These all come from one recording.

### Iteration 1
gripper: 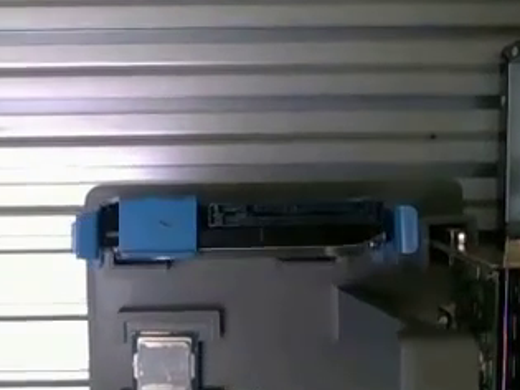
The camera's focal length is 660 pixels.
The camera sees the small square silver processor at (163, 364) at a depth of 13.9 inches.
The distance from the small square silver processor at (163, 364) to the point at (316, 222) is 6.6 inches.
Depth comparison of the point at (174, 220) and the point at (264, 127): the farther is the point at (264, 127).
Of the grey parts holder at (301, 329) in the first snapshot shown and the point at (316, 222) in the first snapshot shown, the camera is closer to the point at (316, 222) in the first snapshot shown.

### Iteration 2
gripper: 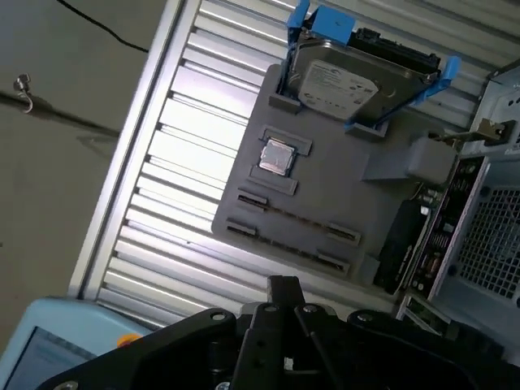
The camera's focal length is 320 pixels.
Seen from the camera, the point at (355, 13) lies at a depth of 14.4 inches.
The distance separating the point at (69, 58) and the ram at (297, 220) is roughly 47.3 inches.
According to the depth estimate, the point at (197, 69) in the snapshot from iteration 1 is 14.9 inches from the camera.
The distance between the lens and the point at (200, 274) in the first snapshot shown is 14.5 inches.

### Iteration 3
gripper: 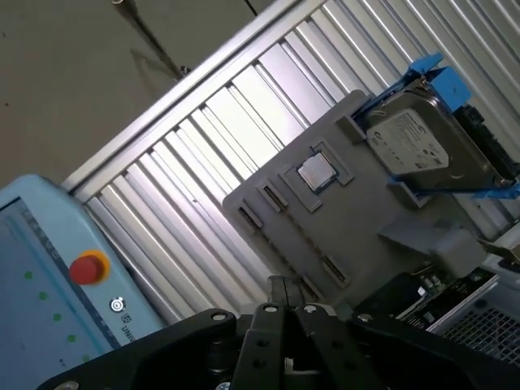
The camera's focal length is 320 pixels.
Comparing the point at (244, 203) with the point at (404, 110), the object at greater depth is the point at (244, 203).

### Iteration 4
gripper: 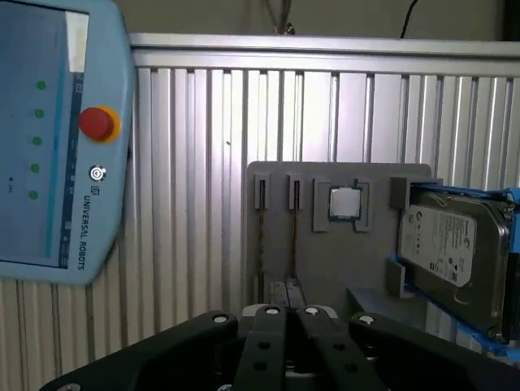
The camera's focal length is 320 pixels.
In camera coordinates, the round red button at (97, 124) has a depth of 11.9 inches.
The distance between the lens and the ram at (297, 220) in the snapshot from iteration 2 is 14.4 inches.

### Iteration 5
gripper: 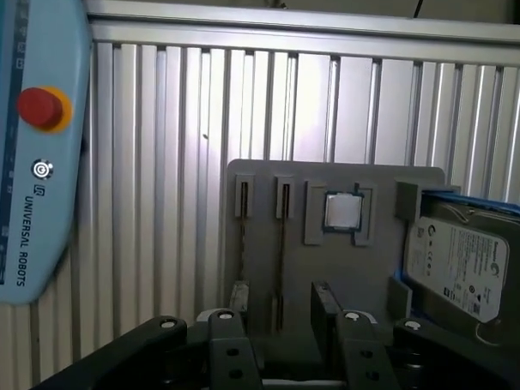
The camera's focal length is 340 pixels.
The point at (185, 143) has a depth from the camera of 12.4 inches.
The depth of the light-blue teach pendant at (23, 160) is 10.9 inches.
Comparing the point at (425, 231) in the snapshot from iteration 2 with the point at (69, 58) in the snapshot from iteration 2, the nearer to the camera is the point at (425, 231) in the snapshot from iteration 2.

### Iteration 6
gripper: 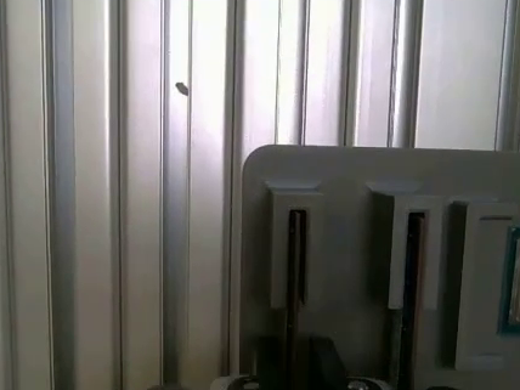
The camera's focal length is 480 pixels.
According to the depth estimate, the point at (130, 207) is 6.7 inches from the camera.
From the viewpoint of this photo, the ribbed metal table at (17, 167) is 6.5 inches away.
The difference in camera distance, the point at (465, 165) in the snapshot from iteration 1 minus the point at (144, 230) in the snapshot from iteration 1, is 7.1 inches.
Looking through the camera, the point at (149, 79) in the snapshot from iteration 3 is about 43.3 inches away.
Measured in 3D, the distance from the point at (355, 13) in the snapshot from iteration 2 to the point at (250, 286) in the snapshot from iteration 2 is 13.4 inches.
